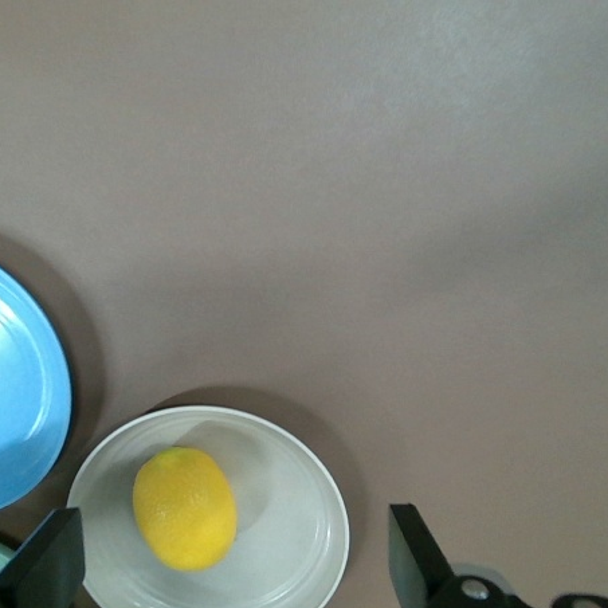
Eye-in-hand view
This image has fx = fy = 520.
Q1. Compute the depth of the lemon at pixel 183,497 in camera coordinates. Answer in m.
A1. 0.321

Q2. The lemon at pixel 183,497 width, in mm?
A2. 63

